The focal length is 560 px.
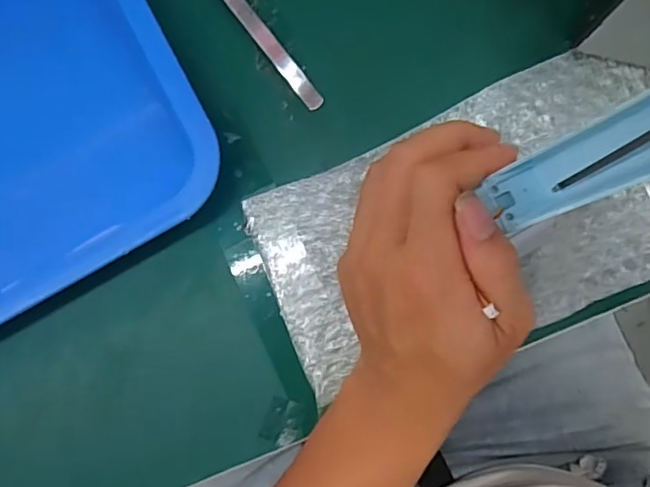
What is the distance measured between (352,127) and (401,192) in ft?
0.30

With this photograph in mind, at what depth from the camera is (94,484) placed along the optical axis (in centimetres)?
32.5

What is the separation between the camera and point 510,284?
0.745 ft

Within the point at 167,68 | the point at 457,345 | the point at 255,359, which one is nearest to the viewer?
the point at 457,345

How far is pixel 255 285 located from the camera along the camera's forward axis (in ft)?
1.05

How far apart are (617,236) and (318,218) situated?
0.16 metres

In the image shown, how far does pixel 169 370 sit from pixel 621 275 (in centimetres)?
25.3

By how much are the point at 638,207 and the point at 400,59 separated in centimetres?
14.6

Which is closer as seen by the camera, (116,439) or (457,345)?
(457,345)

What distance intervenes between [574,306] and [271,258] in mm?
161

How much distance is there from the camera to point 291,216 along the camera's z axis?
314mm

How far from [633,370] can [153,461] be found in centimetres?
37.9

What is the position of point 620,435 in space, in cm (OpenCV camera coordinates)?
(21.8, 14.1, 43.2)

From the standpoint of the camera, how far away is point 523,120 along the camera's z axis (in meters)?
0.29

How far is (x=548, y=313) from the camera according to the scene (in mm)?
290

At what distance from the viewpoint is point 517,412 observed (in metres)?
0.44

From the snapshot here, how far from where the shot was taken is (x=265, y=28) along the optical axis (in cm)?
31.2

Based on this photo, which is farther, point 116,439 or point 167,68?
point 116,439

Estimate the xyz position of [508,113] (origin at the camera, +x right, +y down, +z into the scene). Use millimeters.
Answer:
(95, -68, 294)

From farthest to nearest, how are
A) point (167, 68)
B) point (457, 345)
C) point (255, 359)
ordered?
point (255, 359), point (167, 68), point (457, 345)

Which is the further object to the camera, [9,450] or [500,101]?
[9,450]

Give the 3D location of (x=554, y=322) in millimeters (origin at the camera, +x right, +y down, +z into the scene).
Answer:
(116, 39, 291)

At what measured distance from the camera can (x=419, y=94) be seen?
0.31 metres
